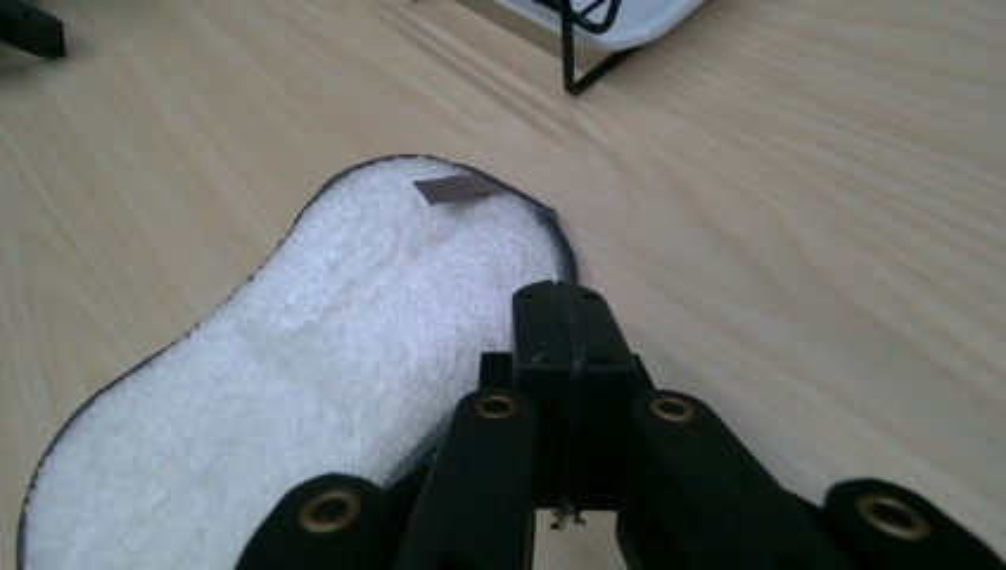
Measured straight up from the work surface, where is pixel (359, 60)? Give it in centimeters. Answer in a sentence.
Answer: Relative to the work surface, the height of pixel (359, 60) is 0.0 centimetres.
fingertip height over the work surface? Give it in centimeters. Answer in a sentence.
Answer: The fingertips are 4.2 centimetres off the work surface.
